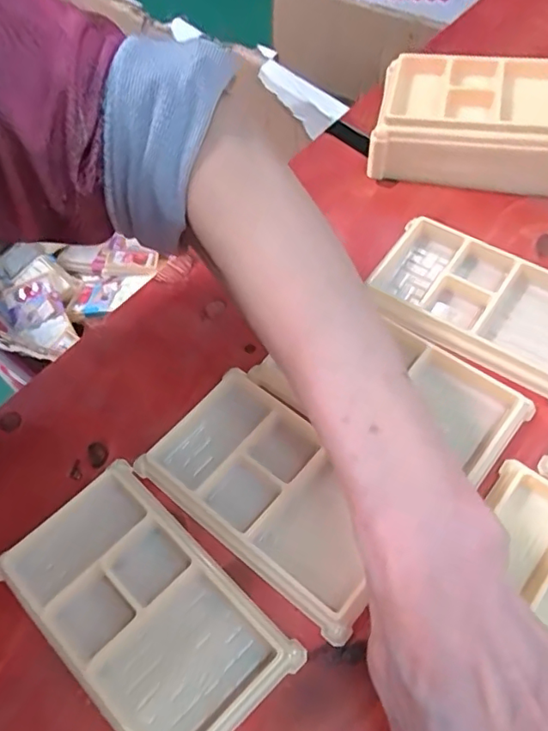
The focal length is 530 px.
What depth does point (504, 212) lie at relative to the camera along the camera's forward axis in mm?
364

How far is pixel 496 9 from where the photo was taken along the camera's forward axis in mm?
543

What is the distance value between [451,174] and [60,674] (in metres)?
0.375

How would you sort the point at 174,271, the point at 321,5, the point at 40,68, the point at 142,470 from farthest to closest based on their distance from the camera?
the point at 321,5, the point at 174,271, the point at 142,470, the point at 40,68

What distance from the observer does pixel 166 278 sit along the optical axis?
35.7 cm

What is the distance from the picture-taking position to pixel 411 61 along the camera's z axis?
400 millimetres

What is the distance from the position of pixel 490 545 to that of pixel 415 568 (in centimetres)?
2.8

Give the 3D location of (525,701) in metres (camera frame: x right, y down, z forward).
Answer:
(0.083, 0.111, 0.157)

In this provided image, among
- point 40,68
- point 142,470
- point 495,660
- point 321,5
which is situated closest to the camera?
point 495,660

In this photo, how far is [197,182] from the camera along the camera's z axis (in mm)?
224

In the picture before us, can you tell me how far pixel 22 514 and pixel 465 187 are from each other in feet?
1.139

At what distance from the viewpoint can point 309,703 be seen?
8.29 inches

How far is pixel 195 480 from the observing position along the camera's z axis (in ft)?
0.845

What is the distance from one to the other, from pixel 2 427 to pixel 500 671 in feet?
0.908

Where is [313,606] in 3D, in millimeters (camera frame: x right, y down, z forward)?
(18, 109, 224)

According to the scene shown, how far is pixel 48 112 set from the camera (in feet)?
0.682

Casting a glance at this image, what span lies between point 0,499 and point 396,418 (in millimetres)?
214

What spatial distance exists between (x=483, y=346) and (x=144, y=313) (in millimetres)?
203

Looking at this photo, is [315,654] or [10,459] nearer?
[315,654]

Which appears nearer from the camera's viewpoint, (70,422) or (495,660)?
(495,660)

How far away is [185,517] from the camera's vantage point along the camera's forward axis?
0.858ft

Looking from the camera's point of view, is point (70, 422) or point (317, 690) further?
point (70, 422)

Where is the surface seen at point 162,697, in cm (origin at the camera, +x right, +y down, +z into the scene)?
(-4.9, 14.6, 21.4)
